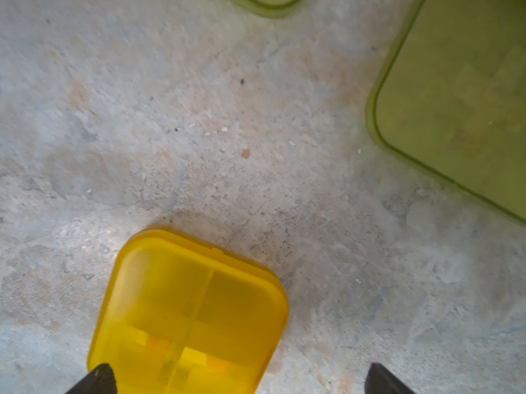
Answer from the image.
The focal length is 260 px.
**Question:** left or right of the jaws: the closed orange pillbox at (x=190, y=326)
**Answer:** Left.

